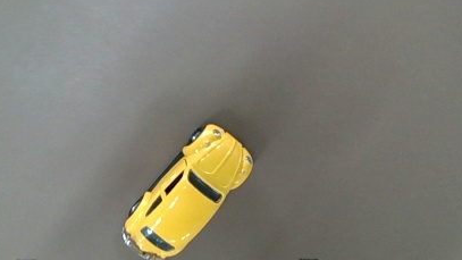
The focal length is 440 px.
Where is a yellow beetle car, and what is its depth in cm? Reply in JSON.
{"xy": [187, 192], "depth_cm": 29.6}
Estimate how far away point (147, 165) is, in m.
0.326
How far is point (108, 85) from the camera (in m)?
0.315
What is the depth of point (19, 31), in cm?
30.5
